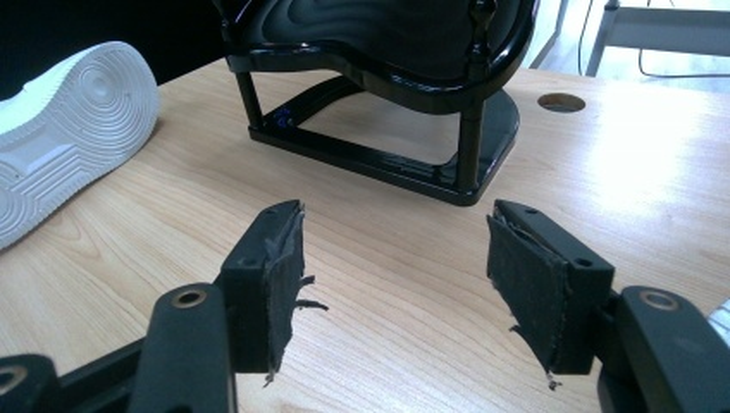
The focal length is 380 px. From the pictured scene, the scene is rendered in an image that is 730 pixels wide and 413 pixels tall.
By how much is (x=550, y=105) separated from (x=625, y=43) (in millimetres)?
1417

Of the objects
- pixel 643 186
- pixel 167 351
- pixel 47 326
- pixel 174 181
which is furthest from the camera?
pixel 174 181

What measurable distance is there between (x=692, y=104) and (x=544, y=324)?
0.46 m

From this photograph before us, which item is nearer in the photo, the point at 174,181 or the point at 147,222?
the point at 147,222

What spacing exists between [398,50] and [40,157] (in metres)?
0.33

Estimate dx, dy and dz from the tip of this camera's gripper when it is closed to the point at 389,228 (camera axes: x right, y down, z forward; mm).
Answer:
(12, 11, 188)

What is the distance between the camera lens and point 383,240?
29.2 centimetres

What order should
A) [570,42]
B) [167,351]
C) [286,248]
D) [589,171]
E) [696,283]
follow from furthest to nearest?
1. [570,42]
2. [589,171]
3. [696,283]
4. [286,248]
5. [167,351]

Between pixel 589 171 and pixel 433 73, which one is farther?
pixel 589 171

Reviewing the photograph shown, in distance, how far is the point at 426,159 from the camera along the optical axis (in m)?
0.37

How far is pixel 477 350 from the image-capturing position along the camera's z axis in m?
0.22

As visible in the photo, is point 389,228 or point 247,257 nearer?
point 247,257

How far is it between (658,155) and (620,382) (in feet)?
1.17

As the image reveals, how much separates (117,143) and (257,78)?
9.08 inches

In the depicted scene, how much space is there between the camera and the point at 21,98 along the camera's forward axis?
33.9 centimetres

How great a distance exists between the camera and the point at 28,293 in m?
0.29

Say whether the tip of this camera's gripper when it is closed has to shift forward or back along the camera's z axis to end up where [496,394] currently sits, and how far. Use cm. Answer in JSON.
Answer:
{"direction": "forward", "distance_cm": 8.6}

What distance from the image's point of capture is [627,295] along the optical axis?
66mm

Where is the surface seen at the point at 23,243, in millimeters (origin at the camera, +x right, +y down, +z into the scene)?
(-305, 34, 332)

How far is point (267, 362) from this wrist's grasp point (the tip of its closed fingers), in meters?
0.05

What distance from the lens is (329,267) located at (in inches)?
10.88

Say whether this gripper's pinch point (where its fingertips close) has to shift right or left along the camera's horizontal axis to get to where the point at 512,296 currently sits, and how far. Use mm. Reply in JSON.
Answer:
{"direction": "right", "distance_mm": 28}

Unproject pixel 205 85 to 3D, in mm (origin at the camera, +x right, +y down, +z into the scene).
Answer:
(-241, -184, 566)

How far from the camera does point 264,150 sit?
409 millimetres

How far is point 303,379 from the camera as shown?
0.704ft

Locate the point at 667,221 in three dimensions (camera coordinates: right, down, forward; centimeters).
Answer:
(22.6, 1.1, 27.7)

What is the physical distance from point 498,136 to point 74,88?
40.6 cm
